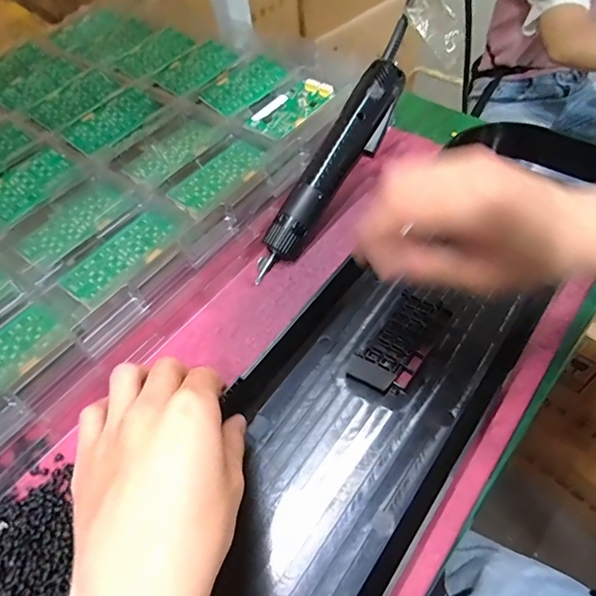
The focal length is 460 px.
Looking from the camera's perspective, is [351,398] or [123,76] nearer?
[351,398]

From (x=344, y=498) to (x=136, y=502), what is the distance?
5.60 inches

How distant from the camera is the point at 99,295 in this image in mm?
343

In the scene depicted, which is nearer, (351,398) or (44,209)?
(351,398)

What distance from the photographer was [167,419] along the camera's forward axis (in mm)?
211

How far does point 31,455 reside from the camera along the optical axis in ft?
1.058

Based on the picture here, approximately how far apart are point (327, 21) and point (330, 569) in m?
1.349

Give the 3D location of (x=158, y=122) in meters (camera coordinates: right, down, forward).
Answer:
(-0.143, -0.179, 0.471)

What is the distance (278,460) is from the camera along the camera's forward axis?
1.004 ft

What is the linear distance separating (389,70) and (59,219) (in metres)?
0.316

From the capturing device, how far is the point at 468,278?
0.845 feet

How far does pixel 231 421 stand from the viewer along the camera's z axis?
0.277 metres

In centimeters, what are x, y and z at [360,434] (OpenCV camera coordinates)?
(4.2, 9.2, 31.1)

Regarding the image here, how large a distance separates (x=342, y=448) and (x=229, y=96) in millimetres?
369

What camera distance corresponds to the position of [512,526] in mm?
998

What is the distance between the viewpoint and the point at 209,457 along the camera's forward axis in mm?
210

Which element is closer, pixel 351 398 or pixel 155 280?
pixel 351 398

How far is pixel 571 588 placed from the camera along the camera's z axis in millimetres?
419

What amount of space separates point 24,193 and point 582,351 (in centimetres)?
70.2

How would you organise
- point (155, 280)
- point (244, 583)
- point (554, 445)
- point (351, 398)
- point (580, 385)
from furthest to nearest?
1. point (554, 445)
2. point (580, 385)
3. point (155, 280)
4. point (351, 398)
5. point (244, 583)

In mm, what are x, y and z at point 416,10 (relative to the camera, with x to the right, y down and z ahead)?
(102, -249, 397)

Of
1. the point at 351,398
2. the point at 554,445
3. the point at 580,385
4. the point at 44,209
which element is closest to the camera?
the point at 351,398

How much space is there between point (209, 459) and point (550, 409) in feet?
2.423
